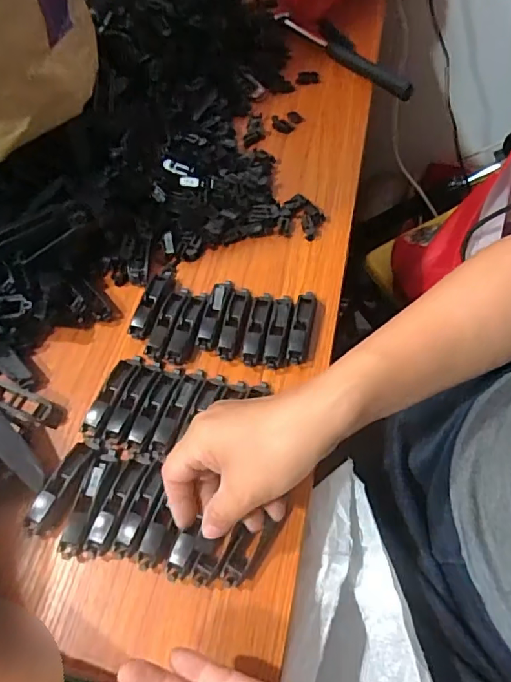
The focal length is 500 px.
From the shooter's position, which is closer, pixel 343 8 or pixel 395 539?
pixel 395 539

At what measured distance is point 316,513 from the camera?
1.353 ft

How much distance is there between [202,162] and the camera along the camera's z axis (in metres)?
0.517

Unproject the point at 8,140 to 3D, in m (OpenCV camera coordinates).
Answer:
(-0.193, -0.166, 0.422)

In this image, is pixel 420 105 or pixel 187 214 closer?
pixel 187 214

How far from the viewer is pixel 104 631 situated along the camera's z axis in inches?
14.33

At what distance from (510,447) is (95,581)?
11.83 inches

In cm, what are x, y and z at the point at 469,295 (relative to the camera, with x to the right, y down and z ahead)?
(14.3, -3.2, 31.0)

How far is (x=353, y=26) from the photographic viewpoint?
2.611 feet

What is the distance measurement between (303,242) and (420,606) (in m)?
0.335

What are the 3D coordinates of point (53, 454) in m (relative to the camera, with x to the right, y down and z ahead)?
(-0.150, 0.084, 0.419)

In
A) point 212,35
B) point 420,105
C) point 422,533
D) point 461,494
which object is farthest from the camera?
point 420,105

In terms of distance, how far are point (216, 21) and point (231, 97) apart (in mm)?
101

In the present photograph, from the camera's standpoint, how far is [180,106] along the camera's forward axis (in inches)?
22.13

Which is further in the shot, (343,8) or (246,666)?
(343,8)

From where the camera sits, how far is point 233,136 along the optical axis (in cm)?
55.9

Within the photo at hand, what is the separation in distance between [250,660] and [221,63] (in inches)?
23.65

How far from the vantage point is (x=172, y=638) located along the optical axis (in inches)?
14.03

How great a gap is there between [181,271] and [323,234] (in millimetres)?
146

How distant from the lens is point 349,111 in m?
0.578

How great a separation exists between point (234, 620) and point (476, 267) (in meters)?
0.289

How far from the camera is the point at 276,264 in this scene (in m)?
0.487

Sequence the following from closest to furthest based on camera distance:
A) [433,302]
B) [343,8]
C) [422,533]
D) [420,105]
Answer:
[433,302], [422,533], [343,8], [420,105]
